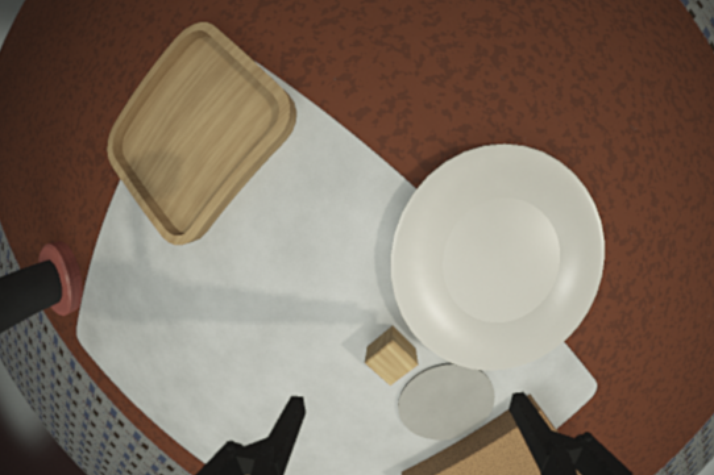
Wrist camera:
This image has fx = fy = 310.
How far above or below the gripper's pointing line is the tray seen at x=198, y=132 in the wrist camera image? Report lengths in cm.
I'd say 15.7 cm up.

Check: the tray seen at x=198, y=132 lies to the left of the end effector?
Yes

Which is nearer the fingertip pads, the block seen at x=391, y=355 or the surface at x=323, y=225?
Nearer: the block seen at x=391, y=355

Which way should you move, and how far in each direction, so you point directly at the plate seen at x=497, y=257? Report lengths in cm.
The move is 6.9 cm to the right and 5.5 cm up.

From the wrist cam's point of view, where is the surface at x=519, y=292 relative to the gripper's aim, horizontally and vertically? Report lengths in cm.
Roughly 9.0 cm to the right and 2.8 cm up.

